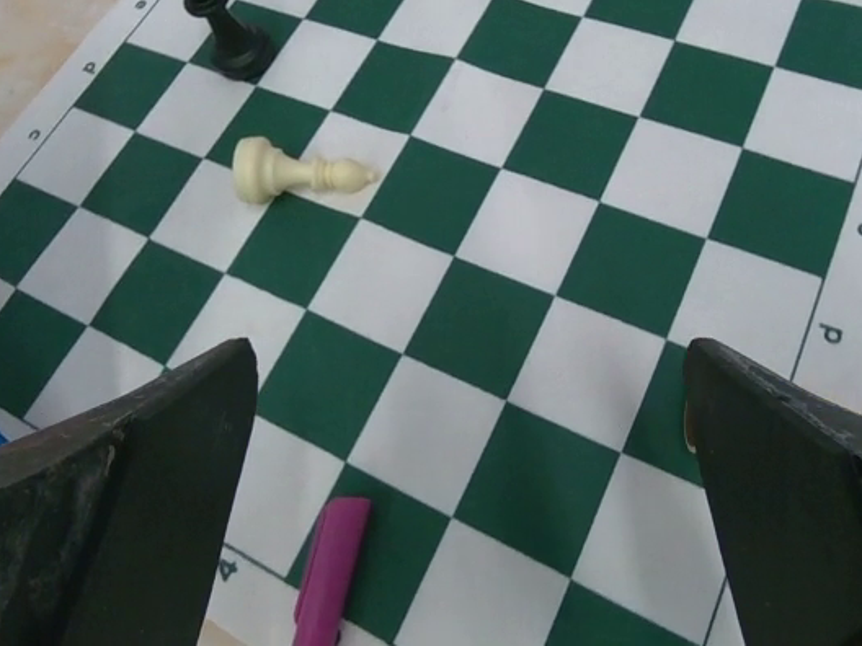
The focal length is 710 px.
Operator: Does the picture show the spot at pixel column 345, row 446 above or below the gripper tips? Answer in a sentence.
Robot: In the picture, the spot at pixel column 345, row 446 is below the gripper tips.
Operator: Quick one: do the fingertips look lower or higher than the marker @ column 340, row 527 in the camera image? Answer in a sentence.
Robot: In the camera image, the fingertips appear higher than the marker @ column 340, row 527.
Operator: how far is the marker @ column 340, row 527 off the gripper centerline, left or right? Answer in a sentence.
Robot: To line the gripper up with the marker @ column 340, row 527, it needs to move 38 mm left.
